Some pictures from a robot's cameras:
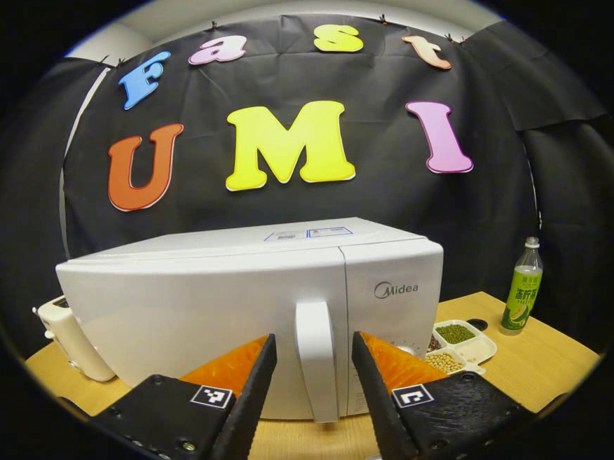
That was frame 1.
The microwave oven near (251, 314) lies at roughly 5 inches from the camera.
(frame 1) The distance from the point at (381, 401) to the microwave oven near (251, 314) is 4 inches.
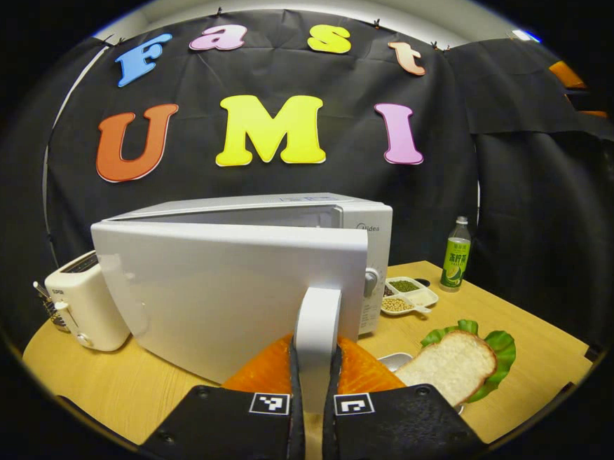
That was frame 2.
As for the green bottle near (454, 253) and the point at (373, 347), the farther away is the green bottle near (454, 253).
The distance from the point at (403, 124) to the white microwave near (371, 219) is 26 inches.
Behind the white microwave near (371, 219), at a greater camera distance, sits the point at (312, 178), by 17 inches.
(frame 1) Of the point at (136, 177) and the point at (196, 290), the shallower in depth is the point at (196, 290).
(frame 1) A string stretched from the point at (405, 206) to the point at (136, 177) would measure 31 inches.
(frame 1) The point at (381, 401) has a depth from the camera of 2 inches.
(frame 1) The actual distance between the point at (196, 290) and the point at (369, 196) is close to 21 inches.
